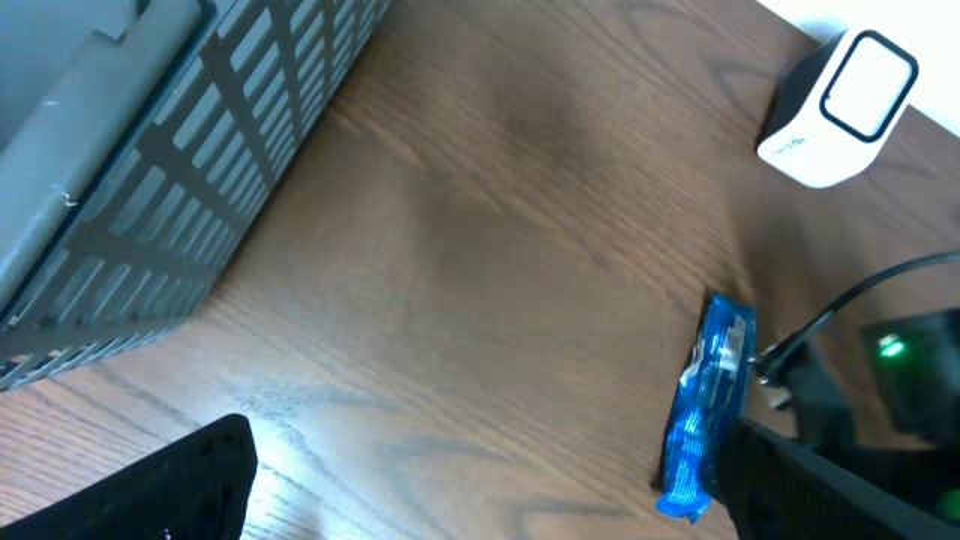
the blue packet horizontal offset from tool tip: Right: 20.3 cm
the blue packet z distance from camera: 43.0 cm
